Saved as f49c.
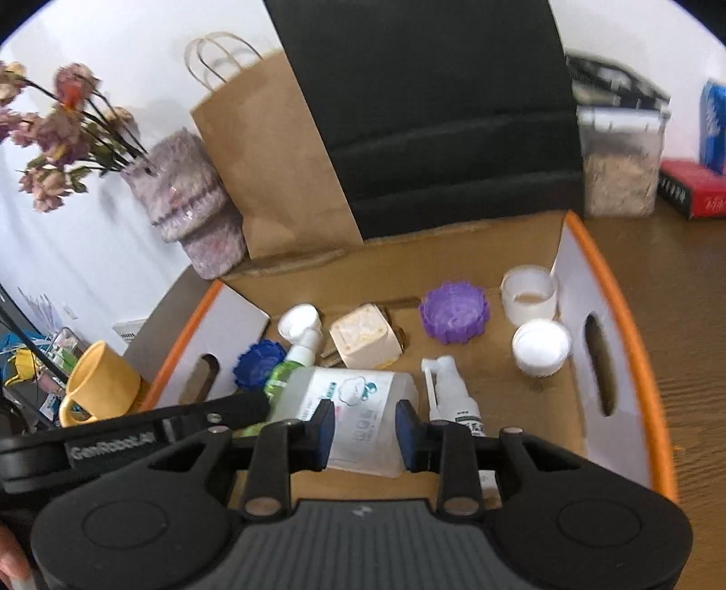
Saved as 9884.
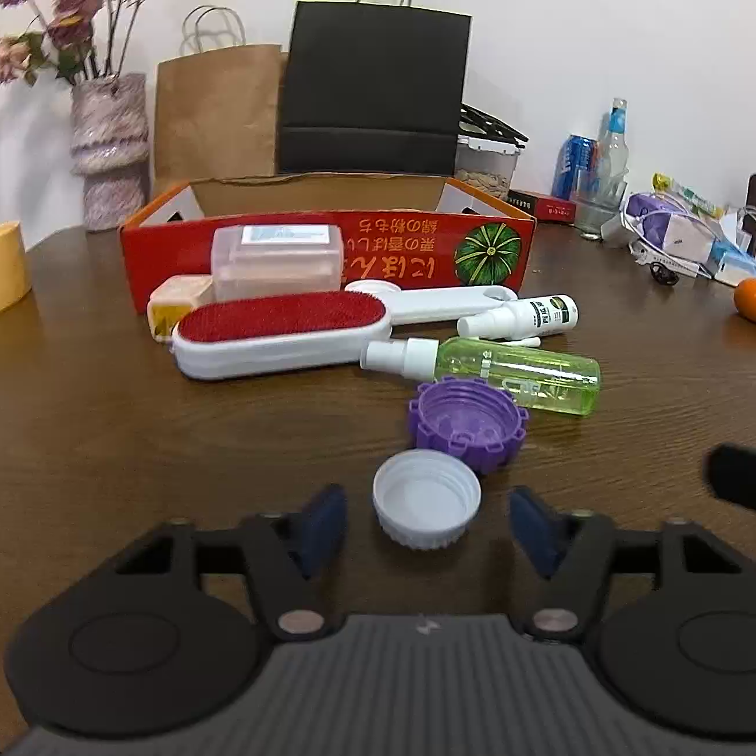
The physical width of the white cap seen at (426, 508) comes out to 0.039 m.
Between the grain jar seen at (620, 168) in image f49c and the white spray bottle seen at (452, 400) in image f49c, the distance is 0.297 m.
